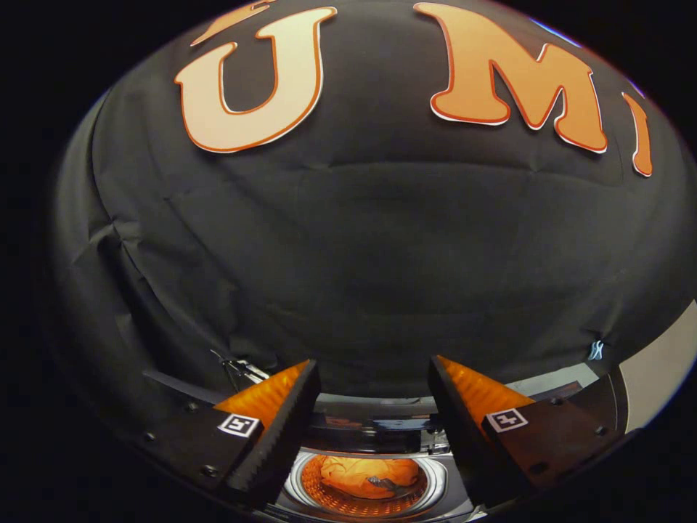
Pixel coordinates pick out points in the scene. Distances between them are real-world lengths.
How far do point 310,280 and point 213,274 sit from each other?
0.947 feet

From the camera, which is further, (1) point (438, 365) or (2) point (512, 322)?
(2) point (512, 322)

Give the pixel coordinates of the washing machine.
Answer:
(367, 443)

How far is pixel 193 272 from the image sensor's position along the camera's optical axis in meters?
0.56

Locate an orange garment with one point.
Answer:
(360, 476)

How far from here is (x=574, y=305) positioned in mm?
418

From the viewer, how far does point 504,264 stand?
16.23 inches

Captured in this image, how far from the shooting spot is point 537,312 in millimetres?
452

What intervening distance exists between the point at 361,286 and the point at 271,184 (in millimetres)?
291

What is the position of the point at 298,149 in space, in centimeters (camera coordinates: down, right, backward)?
(-20.4, -8.5, -33.7)

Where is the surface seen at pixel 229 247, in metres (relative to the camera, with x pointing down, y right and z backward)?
(-0.039, -0.273, -0.499)

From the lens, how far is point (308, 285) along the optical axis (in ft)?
1.70

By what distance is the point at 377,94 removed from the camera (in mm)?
257

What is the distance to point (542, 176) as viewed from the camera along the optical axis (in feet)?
0.92

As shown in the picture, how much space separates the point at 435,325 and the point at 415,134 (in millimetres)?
446

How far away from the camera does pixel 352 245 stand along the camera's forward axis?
0.44 metres

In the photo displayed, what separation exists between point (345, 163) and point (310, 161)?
0.187ft

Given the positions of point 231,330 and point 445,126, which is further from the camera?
point 231,330

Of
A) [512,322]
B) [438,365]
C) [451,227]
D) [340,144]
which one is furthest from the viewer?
[512,322]
